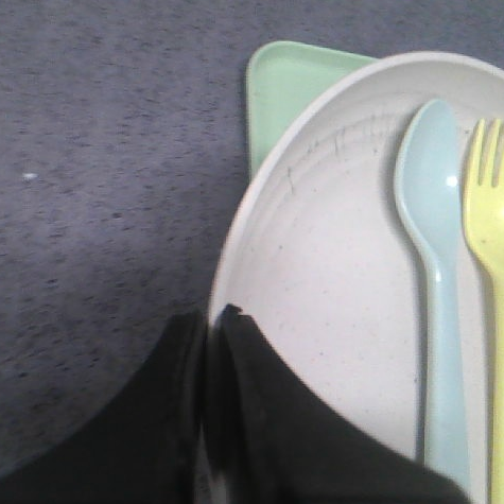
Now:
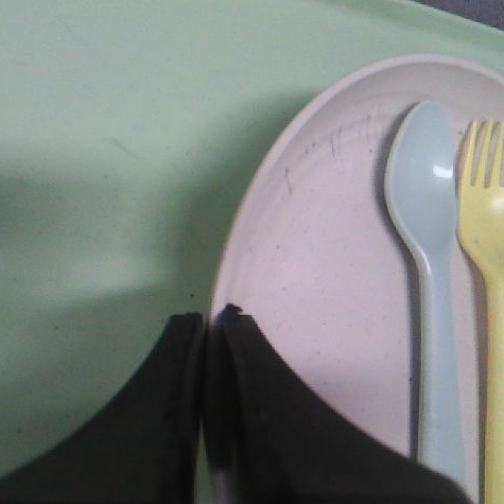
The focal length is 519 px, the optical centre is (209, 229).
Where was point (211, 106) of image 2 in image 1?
hidden
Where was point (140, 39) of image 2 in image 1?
hidden
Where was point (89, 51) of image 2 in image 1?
hidden
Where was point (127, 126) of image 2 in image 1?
hidden
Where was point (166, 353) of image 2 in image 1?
on the gripper
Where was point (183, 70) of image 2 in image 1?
hidden
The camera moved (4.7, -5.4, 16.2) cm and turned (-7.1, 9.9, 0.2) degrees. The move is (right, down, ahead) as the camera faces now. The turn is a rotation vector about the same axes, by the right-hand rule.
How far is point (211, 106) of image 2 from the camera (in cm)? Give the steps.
Same point in image 1: hidden, so can't triangulate
Depth by eye ≈ 19.2 cm
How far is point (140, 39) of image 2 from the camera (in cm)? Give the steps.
Same point in image 1: hidden, so can't triangulate
Depth by eye ≈ 18.6 cm
